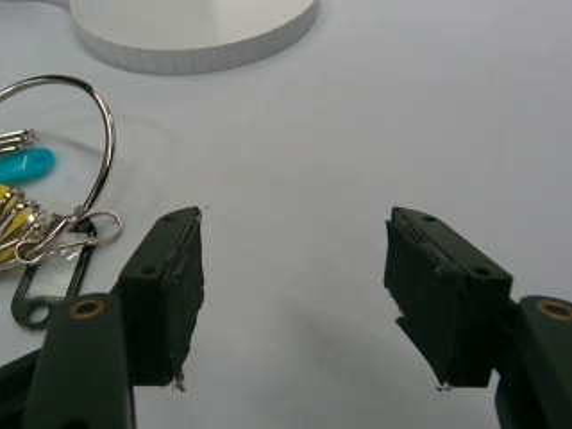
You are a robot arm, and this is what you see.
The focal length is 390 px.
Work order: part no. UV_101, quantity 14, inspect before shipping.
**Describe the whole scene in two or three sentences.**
Two dark gripper fingers reach in from the bottom of the view, open with nothing between them, above a plain pale surface. At the left edge is a metal ring with a bunch of keys or tags, some with teal and yellow parts. A round white object with a ridged rim is partly visible at the top.

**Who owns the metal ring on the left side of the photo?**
Can't tell from the photo.

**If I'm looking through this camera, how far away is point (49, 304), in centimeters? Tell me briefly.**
Looks like 13.5 centimetres.

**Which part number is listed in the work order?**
UV_101

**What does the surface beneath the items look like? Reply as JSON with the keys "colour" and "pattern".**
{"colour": "white or pale grey", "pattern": "plain"}

